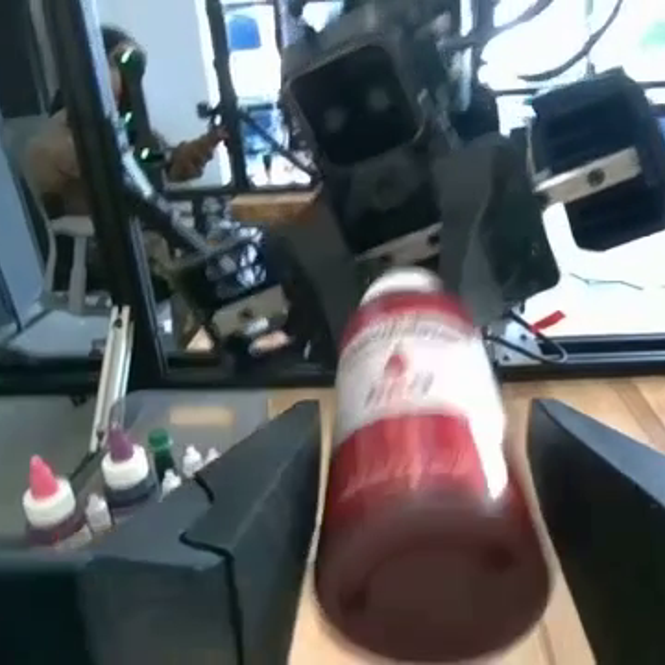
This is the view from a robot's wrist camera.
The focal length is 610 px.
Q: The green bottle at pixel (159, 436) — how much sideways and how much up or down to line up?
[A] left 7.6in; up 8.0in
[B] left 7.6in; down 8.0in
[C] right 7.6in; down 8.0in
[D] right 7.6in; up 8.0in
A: [B]
